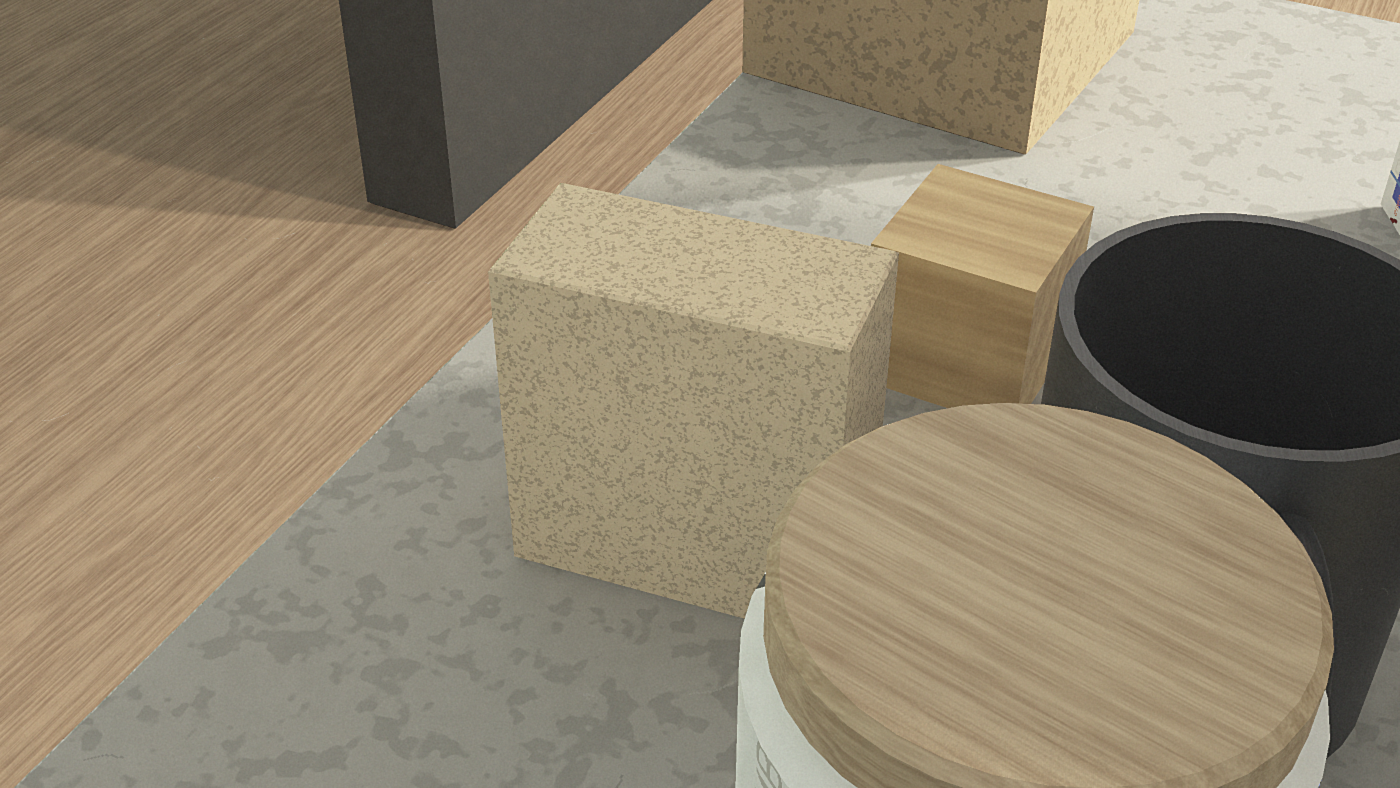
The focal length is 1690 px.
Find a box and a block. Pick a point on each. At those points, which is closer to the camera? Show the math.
Box: at (677, 385), depth ≈ 36.0 cm
Block: at (978, 287), depth ≈ 43.1 cm
Compare the depths: 36.0 < 43.1
Closer to the camera: box
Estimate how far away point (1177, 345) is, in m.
0.384
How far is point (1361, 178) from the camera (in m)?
0.551
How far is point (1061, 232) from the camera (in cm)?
44.4
